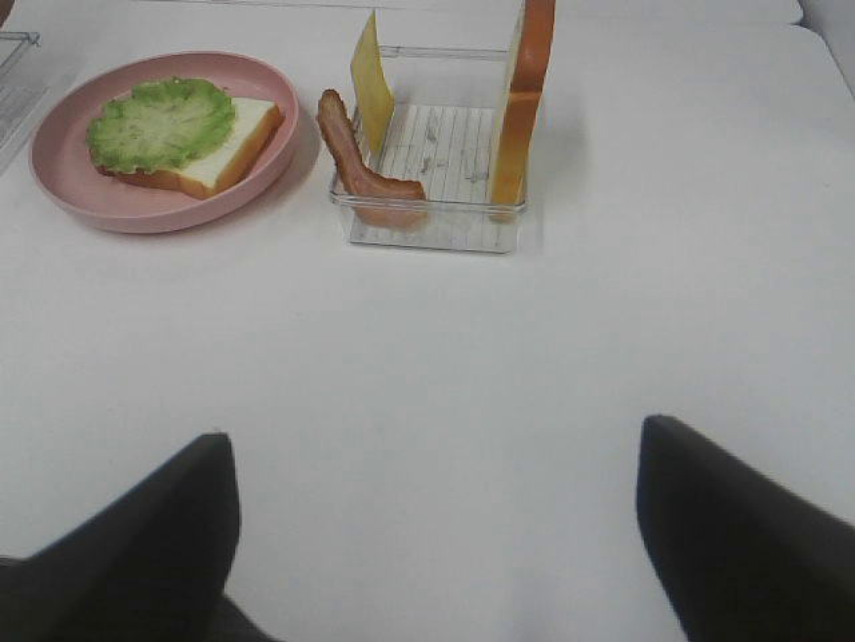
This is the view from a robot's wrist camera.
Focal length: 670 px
fingertips to the crust at (164, 179): 44.3 cm
the bacon strip along-axis offset from the gripper tips: 35.8 cm
